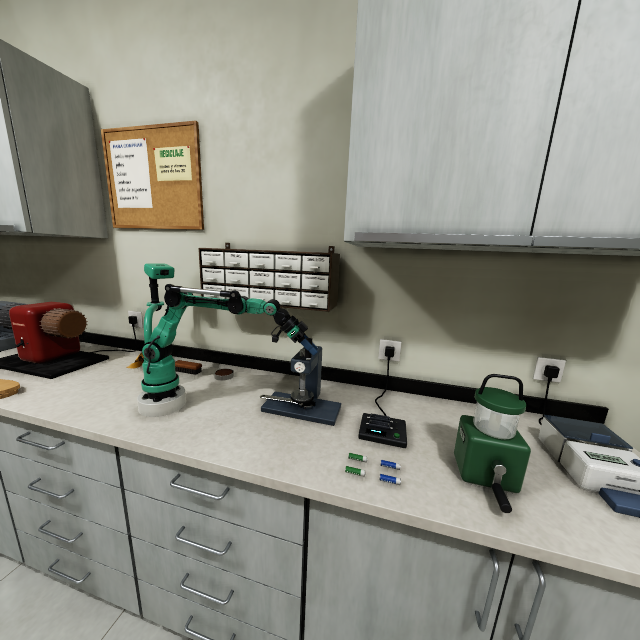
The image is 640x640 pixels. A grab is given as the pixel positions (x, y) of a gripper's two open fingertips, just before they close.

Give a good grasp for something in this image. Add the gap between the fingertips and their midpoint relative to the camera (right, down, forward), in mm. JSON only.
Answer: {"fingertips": [[372, 477], [408, 485]], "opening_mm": 85, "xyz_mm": [170, 392, 661]}

